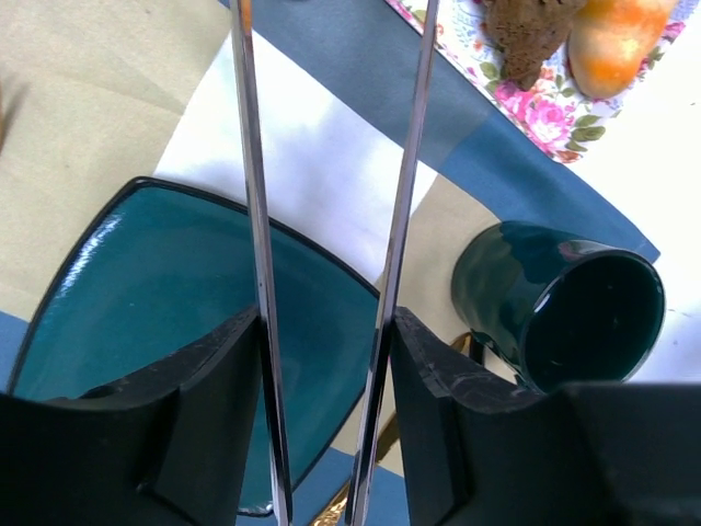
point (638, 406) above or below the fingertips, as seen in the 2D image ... below
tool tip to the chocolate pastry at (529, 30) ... 7.4 inches
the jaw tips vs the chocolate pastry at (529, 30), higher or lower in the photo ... lower
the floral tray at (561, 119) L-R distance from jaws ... 5.7 inches right
